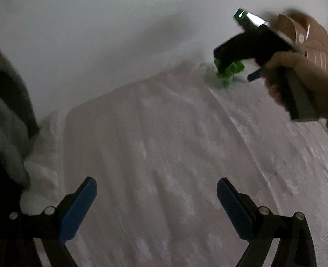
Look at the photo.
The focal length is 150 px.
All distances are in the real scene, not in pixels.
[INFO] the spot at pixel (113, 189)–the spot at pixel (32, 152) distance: 8in.
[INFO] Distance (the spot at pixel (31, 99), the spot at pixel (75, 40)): 6in.
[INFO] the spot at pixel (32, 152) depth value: 9in.
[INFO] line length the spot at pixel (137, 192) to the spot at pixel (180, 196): 2in.
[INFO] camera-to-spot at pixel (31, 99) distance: 8in.
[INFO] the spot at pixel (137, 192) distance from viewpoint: 7in.
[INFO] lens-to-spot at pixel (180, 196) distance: 7in.
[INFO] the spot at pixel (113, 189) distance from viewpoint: 7in.
